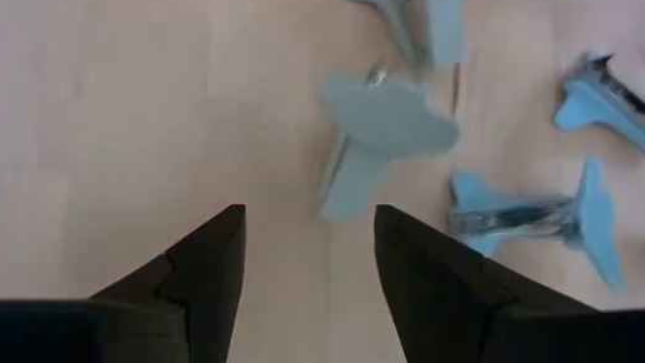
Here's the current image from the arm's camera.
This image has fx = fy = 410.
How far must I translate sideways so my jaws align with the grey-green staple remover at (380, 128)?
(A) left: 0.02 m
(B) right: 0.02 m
B
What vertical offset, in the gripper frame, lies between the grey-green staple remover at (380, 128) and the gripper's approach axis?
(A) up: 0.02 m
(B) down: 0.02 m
A
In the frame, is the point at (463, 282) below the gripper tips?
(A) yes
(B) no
A
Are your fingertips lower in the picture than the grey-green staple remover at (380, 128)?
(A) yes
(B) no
A
